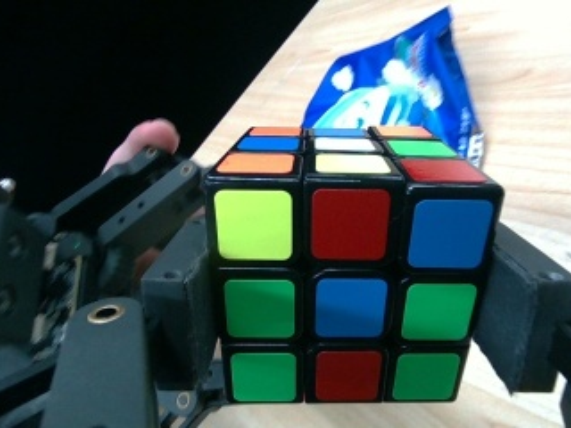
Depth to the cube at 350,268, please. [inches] 3.1 in
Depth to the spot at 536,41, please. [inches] 10.9 in
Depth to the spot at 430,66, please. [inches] 10.5 in
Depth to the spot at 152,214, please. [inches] 6.4 in
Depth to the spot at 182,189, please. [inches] 6.6 in
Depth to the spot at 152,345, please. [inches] 2.7 in
